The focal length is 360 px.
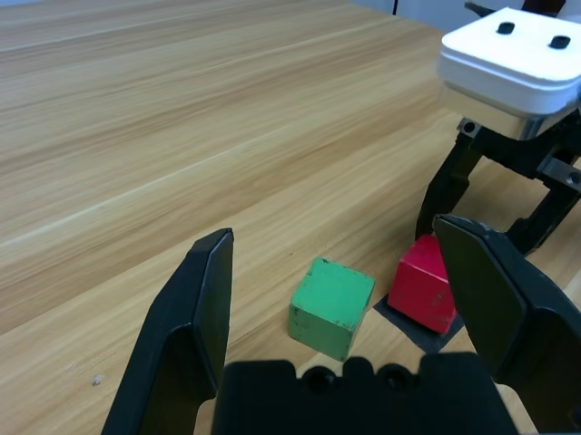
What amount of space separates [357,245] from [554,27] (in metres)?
0.182

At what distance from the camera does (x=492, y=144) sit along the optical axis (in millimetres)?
206

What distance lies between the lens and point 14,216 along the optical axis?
0.298 metres

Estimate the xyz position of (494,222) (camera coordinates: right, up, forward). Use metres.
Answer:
(0.177, -0.003, 0.312)

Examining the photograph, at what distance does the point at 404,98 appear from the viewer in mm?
469

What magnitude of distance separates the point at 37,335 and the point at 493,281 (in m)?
0.256

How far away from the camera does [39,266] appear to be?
0.262 metres

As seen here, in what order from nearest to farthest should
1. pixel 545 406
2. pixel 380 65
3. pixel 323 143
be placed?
pixel 545 406 < pixel 323 143 < pixel 380 65

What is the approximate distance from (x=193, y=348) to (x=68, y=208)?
0.287m

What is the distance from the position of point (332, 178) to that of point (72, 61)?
438 millimetres

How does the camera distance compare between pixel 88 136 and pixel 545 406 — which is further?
pixel 88 136

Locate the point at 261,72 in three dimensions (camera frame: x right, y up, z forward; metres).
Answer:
(-0.042, 0.207, 0.510)

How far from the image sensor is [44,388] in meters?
0.201

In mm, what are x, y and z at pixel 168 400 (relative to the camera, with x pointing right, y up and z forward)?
(-24, -36, 71)

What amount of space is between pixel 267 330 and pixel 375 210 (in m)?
0.148

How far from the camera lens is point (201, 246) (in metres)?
0.105

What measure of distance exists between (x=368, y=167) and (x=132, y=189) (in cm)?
22.8

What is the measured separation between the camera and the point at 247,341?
0.741 feet

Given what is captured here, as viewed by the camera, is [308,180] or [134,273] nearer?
[134,273]

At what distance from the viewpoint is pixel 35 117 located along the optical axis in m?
0.407

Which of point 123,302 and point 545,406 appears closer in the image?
point 545,406

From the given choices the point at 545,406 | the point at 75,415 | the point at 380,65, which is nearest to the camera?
the point at 545,406

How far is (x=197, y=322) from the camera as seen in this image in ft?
0.256
